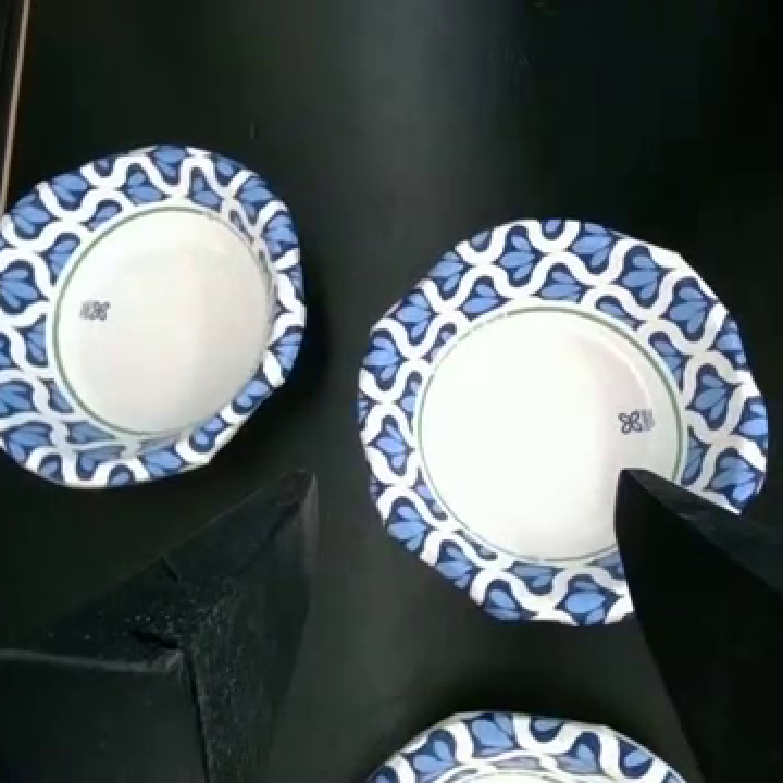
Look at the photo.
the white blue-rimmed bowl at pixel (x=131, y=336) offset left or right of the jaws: left: 17.3 cm
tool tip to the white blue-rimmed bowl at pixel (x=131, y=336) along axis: 28.7 cm
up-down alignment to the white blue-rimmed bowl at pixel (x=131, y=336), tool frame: down: 5.7 cm
